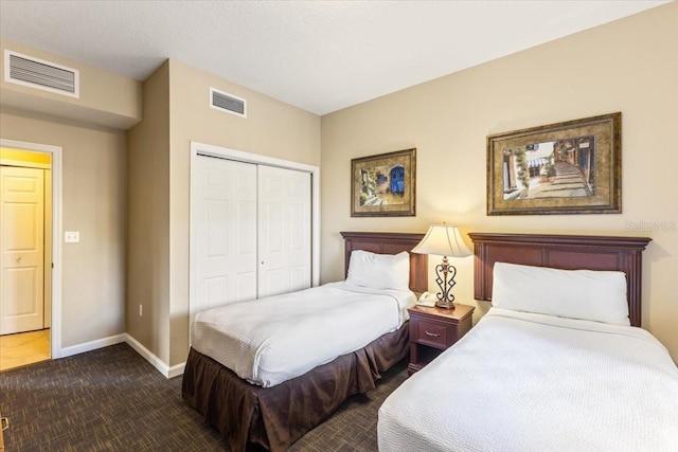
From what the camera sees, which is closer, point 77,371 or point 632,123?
point 632,123

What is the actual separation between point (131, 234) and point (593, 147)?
4411 millimetres

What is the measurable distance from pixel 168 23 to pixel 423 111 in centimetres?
234

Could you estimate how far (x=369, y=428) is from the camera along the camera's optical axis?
207cm

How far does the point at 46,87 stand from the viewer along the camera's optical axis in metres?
2.64

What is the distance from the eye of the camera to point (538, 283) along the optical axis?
2.34 meters

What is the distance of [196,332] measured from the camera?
232 centimetres

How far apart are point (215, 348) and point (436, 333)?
1.71 meters

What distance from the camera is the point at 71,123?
3207 millimetres

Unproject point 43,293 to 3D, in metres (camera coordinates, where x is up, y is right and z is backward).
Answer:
(-0.85, -3.69, -3.93)

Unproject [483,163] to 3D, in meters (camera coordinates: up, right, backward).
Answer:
(0.57, 1.32, -2.86)

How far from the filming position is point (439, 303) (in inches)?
111

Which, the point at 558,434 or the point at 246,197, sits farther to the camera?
the point at 246,197

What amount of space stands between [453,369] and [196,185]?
2.60 m

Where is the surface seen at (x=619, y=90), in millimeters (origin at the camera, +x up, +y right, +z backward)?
(981, 2027, -2273)

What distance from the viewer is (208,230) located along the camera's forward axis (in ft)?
10.0

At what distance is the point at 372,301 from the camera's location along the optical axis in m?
2.71

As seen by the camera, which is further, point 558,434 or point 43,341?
point 43,341

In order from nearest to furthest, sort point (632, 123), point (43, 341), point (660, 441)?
point (660, 441) < point (632, 123) < point (43, 341)

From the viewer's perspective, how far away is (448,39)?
2.50m

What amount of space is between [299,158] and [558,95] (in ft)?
8.76

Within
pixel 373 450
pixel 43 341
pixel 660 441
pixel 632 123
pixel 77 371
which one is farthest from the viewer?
pixel 43 341

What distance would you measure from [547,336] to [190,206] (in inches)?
115
